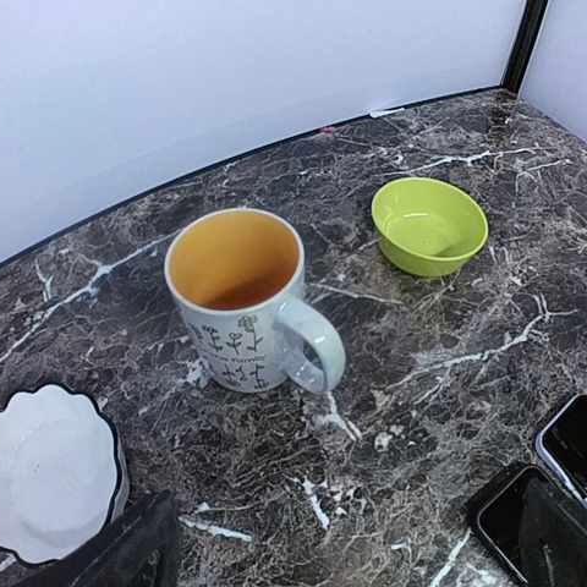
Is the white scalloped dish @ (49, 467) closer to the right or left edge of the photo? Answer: left
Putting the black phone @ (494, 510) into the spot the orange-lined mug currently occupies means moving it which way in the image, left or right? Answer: left
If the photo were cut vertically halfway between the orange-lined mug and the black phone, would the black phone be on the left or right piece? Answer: right
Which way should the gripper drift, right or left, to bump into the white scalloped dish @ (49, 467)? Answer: left
